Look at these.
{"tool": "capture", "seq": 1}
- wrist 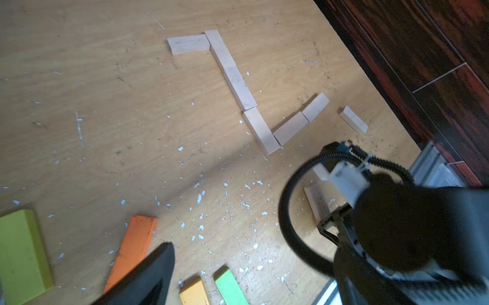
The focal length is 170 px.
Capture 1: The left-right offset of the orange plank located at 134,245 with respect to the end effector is 146 millimetres to the left.
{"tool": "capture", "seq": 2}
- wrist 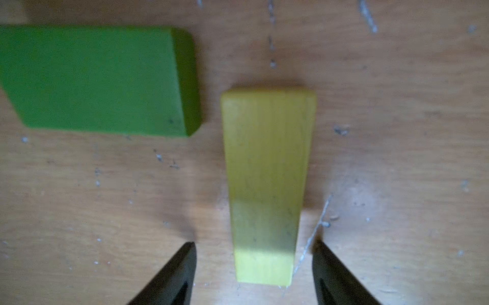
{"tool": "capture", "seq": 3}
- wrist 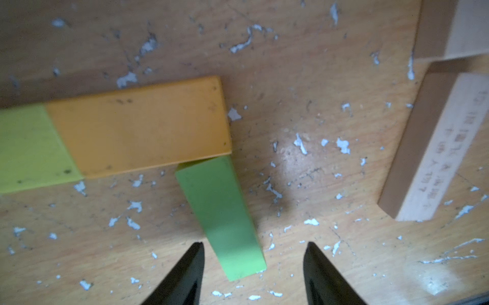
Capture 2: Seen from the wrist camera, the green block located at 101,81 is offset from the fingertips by 45 millimetres to the left.
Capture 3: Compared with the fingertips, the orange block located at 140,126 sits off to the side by 43 millimetres to the left.
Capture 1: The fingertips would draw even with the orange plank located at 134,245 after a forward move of 80 millimetres.
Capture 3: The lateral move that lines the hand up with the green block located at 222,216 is 14 millimetres to the left.
